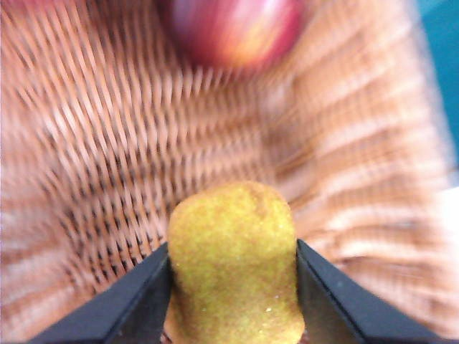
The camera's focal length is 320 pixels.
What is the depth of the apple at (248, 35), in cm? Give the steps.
Actual size ≈ 5.6 cm
Edges: (173, 35), (297, 35)
Apparent size = 297 - 173 = 124 px
Depth = focal length · actual size / apparent size = 320 · 5.6 / 124 = 14.5 cm
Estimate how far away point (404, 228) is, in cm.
14.4
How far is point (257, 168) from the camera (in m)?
0.19
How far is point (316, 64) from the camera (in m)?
0.16
